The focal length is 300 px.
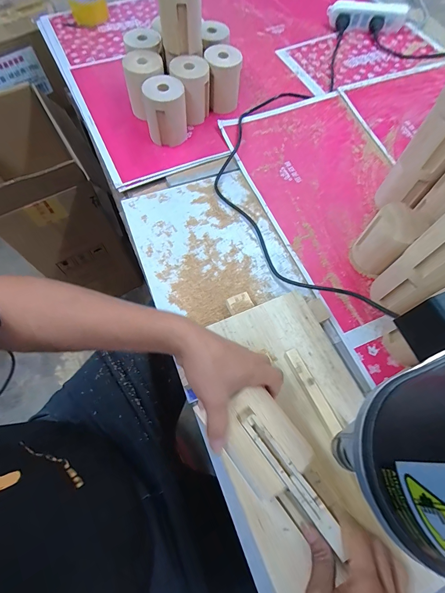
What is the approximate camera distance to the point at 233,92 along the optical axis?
0.668 metres

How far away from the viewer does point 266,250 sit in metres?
0.557

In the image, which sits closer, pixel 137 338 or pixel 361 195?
pixel 137 338

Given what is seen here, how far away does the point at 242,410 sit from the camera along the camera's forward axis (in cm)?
32.3

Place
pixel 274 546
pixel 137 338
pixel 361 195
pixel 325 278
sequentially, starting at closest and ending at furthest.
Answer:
1. pixel 137 338
2. pixel 274 546
3. pixel 325 278
4. pixel 361 195

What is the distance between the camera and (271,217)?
0.585 meters

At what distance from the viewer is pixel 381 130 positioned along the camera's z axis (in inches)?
26.97

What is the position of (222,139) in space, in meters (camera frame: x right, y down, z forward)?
(0.000, -0.345, 0.662)

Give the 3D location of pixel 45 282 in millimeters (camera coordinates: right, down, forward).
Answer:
(-184, -14, 313)

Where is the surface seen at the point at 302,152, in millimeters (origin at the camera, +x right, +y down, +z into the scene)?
(175, -313, 655)

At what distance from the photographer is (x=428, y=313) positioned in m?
0.195

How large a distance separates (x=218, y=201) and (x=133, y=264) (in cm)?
57.0

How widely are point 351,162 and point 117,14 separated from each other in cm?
82.6

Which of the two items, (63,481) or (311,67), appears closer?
(63,481)

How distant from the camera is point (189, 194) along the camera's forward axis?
1.972 feet

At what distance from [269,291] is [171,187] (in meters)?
0.295

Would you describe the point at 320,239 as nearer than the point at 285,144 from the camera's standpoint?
Yes

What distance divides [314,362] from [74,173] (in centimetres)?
66.7

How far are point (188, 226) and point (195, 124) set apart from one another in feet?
0.919

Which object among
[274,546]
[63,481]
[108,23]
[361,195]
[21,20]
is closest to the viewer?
[274,546]

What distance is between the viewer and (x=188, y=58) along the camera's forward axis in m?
0.603

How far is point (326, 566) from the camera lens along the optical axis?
279mm

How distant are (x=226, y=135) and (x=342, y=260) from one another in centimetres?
37.3
